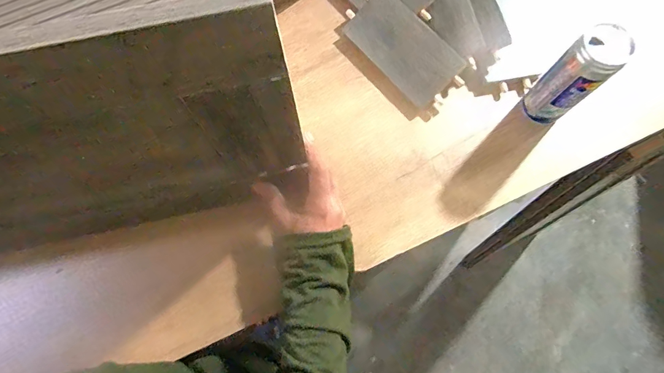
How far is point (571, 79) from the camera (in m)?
0.39
